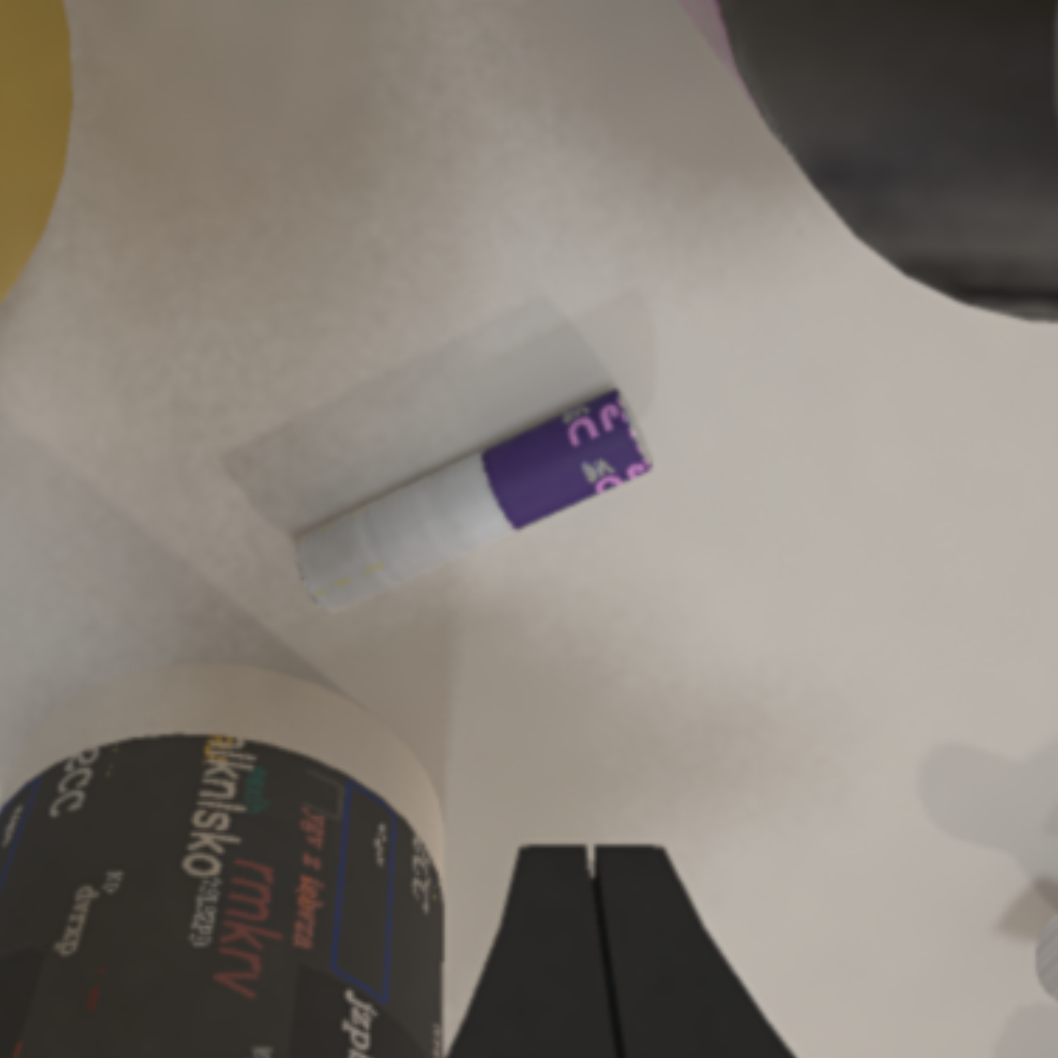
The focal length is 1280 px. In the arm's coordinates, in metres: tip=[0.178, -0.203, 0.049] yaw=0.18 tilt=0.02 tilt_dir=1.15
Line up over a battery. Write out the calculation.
Battery: pixel (474, 502)
Where the gripper would land: (542, 483)
Error right in the image ≈ -0.008 m
Error up in the image ≈ -0.003 m
Image right, in the arm's axes = (cos(yaw), sin(yaw)) = (cos(0.18), sin(0.18)) = (0.984, 0.179)
Image up, in the arm's axes = (-sin(yaw), cos(yaw)) = (-0.179, 0.984)
Move = error right × image right + error up × image up = -0.008 × (0.984, 0.179) + (-0.003) × (-0.179, 0.984) = (-0.007, -0.004) m
Target = tip + move = (0.178, -0.203) + (-0.007, -0.004) = (0.171, -0.207) m
Length of the move = √((-0.007)² + (-0.004)²) = 0.008 m
Lined up already (within 0.02 m)? 0.008 < 0.02, so yes
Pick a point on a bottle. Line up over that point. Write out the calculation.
Bottle: pixel (156, 1031)
Where the gripper would land: (542, 483)
Error right in the image ≈ -0.041 m
Error up in the image ≈ -0.034 m
Image right, in the arm's axes = (cos(yaw), sin(yaw)) = (cos(0.18), sin(0.18)) = (0.984, 0.179)
Image up, in the arm's axes = (-sin(yaw), cos(yaw)) = (-0.179, 0.984)
Move = error right × image right + error up × image up = -0.041 × (0.984, 0.179) + (-0.034) × (-0.179, 0.984) = (-0.034, -0.041) m
Target = tip + move = (0.178, -0.203) + (-0.034, -0.041) = (0.144, -0.244) m
Length of the move = √((-0.034)² + (-0.041)²) = 0.053 m
Lined up already (within 0.02 m)? 0.053 ≥ 0.02, so no
